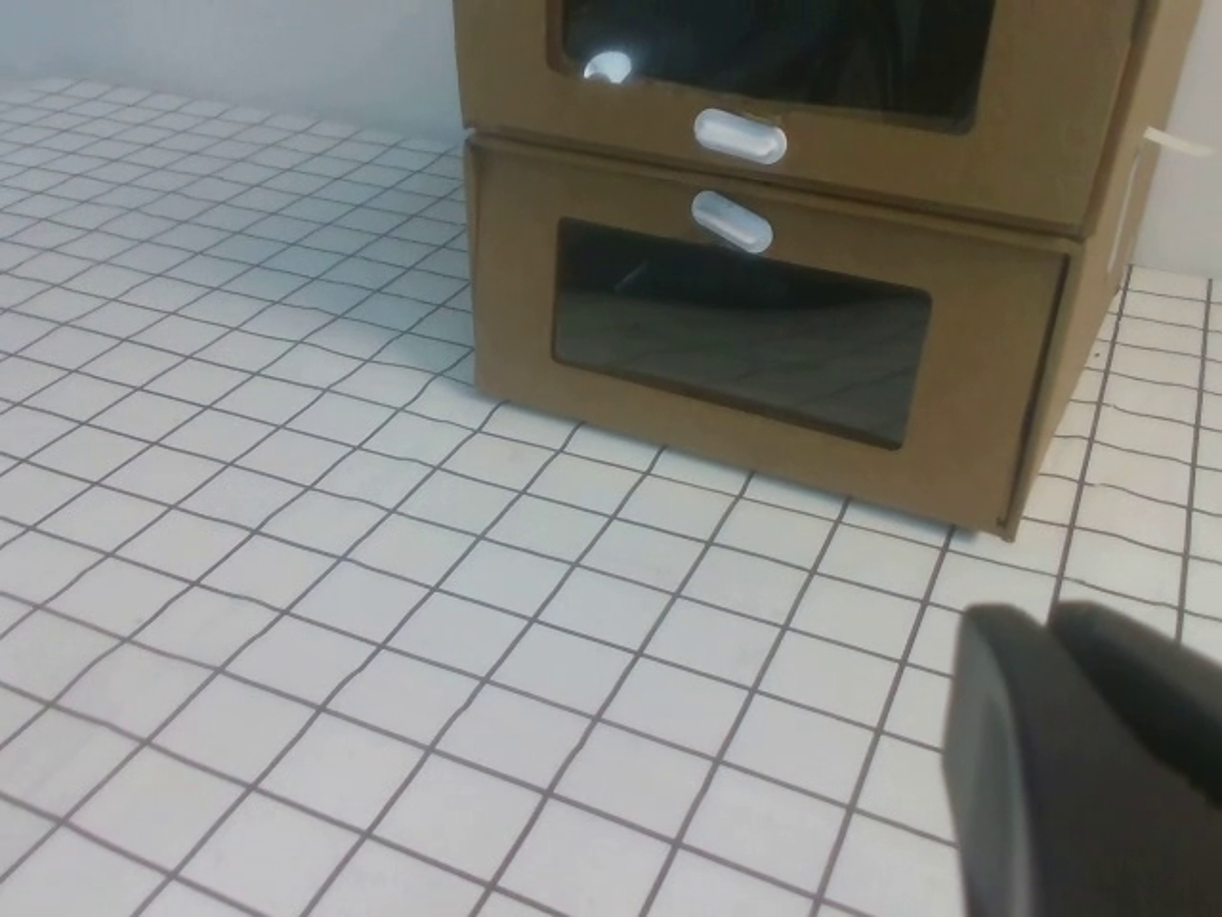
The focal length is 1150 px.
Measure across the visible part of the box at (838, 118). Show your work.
Physical size ~ 27.3 cm
Endpoints: (466, 118), (1112, 118)
Size in pixels = 1112 - 466 = 646 px
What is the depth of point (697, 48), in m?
0.469
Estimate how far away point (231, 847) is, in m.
0.384
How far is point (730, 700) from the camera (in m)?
0.439
